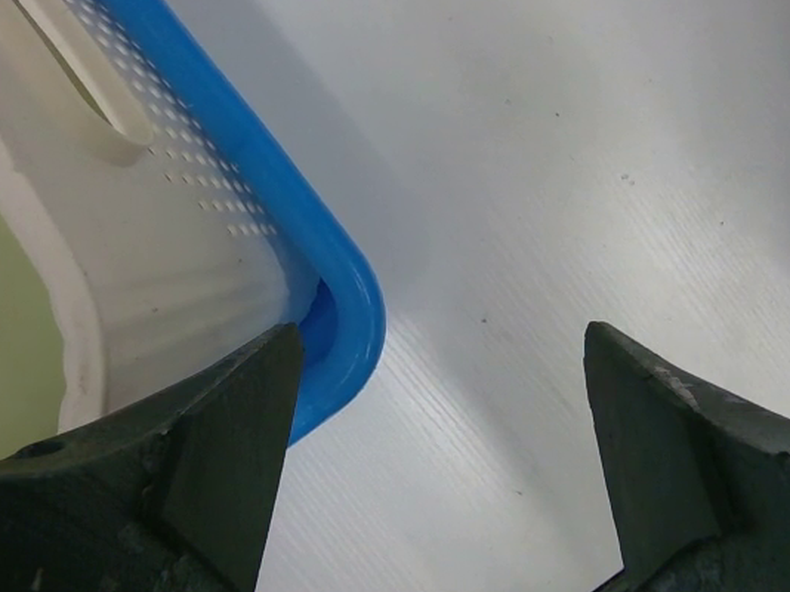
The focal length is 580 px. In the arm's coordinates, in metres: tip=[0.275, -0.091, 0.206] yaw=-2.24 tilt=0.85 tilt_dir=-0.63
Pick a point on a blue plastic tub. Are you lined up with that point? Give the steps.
Blue plastic tub: pixel (342, 329)
Going straight down, the gripper lands at: (456, 279)
Offset right in the picture ~ -0.042 m
Offset up in the picture ~ -0.011 m
Picture right, in the arm's axes = (cos(yaw), sin(yaw)) = (cos(-2.24), sin(-2.24)) = (-0.620, -0.784)
Picture up, in the arm's axes = (-sin(yaw), cos(yaw)) = (0.784, -0.620)
Move = offset right * picture right + offset up * picture up = -0.042 * (-0.620, -0.784) + (-0.011) * (0.784, -0.620) = (0.017, 0.040) m
Goal = tip + move = (0.275, -0.091) + (0.017, 0.040) = (0.292, -0.051) m
Distance to move = sqrt(0.017**2 + 0.040**2) = 0.043 m
Lined up (within 0.02 m)? 0.043 >= 0.02, so no
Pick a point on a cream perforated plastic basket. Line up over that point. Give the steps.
Cream perforated plastic basket: pixel (161, 262)
Going straight down, the gripper lands at: (456, 279)
Offset right in the picture ~ -0.075 m
Offset up in the picture ~ 0.018 m
Picture right, in the arm's axes = (cos(yaw), sin(yaw)) = (cos(-2.24), sin(-2.24)) = (-0.620, -0.784)
Picture up, in the arm's axes = (-sin(yaw), cos(yaw)) = (0.784, -0.620)
Move = offset right * picture right + offset up * picture up = -0.075 * (-0.620, -0.784) + 0.018 * (0.784, -0.620) = (0.061, 0.048) m
Goal = tip + move = (0.275, -0.091) + (0.061, 0.048) = (0.336, -0.043) m
Distance to move = sqrt(0.061**2 + 0.048**2) = 0.078 m
Already lined up (within 0.02 m)? 0.078 >= 0.02, so no
